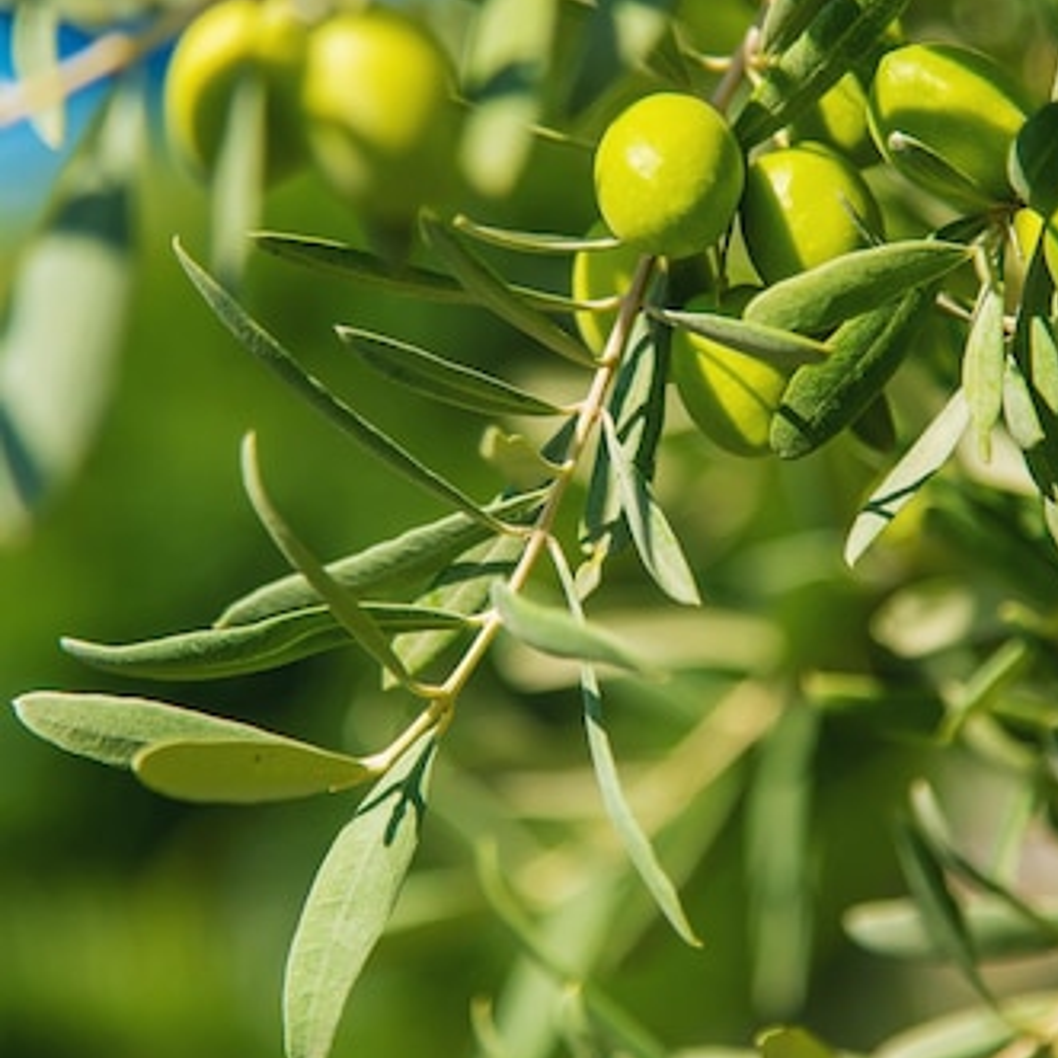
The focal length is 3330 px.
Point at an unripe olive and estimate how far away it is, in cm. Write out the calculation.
Position in the image: (381, 113)
Opposite edges: (359, 11), (407, 222)
Span in pixels = √((407 - 359)² + (222 - 11)²) = 216 px
Real span ≈ 2.3 cm
Depth = focal length × real span / span in pixels = 3330 × 2.3 / 216 = 35.5 cm
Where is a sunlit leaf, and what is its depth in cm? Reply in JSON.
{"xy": [350, 909], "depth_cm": 40.5}
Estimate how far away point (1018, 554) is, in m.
0.526
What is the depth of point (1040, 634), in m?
0.534
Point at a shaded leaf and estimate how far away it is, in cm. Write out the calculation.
Position in the image: (244, 644)
Opposite edges: (71, 656), (452, 618)
Span in pixels = √((452 - 71)² + (656 - 618)²) = 383 px
Real span ≈ 4.8 cm
Depth = focal length × real span / span in pixels = 3330 × 4.8 / 383 = 41.7 cm
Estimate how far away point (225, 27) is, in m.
0.357
